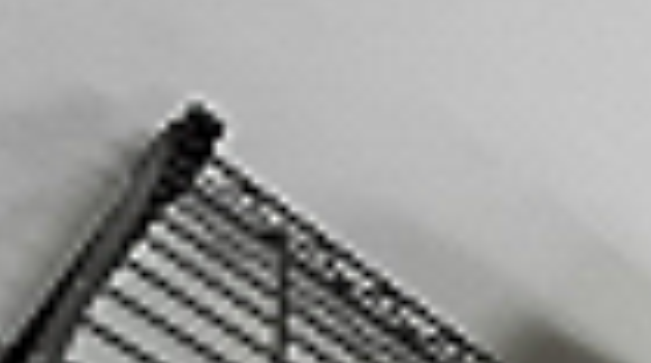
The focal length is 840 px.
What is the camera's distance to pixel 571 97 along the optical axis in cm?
57.6

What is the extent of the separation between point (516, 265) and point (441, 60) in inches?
6.51

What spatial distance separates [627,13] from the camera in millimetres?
546

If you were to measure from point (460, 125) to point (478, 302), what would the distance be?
0.139 m

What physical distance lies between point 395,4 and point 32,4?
0.719 feet

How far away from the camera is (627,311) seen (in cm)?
63.0

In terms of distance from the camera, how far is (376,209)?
597mm

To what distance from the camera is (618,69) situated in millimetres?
566

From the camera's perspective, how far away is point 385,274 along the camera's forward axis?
0.605m

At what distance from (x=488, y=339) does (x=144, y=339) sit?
254 mm

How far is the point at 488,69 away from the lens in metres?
0.569

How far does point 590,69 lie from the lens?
567 mm

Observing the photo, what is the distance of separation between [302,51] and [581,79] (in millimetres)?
193

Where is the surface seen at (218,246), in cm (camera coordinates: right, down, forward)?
(-7.2, 4.6, 58.4)

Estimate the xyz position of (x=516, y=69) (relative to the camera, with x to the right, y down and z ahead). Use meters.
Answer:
(0.132, -0.076, 0.569)

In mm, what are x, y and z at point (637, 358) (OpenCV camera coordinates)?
(251, 142, 641)

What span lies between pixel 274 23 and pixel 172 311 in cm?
21.1

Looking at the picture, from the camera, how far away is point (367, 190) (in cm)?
59.3
